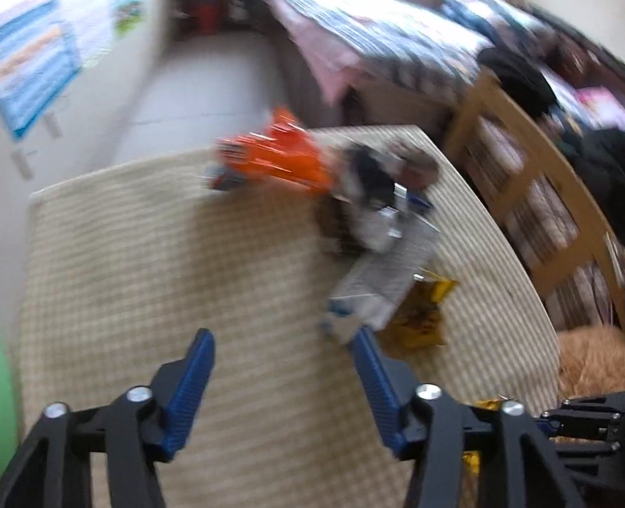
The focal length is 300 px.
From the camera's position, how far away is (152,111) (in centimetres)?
112.0

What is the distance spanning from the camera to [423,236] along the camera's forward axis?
228 mm

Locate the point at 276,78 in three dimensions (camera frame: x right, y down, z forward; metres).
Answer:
(-0.172, -0.927, 1.397)

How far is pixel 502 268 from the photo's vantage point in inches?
11.57

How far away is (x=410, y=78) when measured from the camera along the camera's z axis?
512 mm

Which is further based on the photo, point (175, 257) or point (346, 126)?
point (346, 126)

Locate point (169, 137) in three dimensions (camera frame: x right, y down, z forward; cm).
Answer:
(-55.2, -46.3, 102.9)

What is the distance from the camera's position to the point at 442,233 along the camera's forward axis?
12.02 inches

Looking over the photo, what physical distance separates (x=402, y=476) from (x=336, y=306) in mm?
140

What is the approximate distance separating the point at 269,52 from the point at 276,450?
80.87 inches

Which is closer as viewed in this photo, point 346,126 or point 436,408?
point 436,408

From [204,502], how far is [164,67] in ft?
6.531

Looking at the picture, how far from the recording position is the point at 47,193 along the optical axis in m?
0.259

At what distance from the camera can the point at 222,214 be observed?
0.904ft

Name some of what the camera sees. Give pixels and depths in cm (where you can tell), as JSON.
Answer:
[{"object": "bed", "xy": [386, 47], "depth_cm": 51.0}, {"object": "orange wrapper", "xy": [278, 156], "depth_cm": 27.3}, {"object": "carton", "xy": [386, 269], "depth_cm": 20.5}, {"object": "poster", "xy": [32, 47]}, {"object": "cloth", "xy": [189, 294], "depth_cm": 22.7}]

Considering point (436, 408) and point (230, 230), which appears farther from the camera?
point (230, 230)

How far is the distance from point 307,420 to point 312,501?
62 mm

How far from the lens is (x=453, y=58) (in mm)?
642
